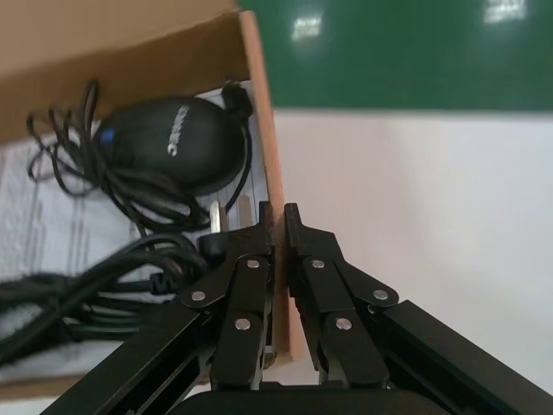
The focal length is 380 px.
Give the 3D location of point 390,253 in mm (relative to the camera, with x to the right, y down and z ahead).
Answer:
(73, 30, 245)

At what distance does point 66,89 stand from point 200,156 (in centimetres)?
11.4

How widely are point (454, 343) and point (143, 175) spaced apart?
0.170 metres

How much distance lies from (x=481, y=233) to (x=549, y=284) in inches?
1.69

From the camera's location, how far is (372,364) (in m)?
0.076

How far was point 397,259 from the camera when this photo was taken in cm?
24.2

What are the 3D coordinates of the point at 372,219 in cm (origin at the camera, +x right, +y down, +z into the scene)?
(6.4, 0.8, 25.6)

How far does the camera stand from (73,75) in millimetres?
230

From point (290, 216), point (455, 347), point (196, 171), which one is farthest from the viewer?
point (196, 171)

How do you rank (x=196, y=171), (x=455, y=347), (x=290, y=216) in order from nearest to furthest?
(x=455, y=347), (x=290, y=216), (x=196, y=171)

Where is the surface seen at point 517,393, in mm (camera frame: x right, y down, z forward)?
(44, 34, 71)

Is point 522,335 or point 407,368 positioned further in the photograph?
point 522,335

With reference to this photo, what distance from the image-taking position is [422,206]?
0.249m

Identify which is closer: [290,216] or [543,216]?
[290,216]

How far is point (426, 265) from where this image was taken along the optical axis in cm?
23.6

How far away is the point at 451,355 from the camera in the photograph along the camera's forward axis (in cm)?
8.0

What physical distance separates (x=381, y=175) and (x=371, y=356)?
0.201 m

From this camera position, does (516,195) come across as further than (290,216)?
Yes

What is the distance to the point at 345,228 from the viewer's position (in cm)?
25.9

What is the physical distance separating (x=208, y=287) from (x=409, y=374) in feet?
0.181

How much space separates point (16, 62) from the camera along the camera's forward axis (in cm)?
22.5

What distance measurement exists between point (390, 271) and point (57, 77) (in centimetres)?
24.2

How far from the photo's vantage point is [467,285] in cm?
22.5
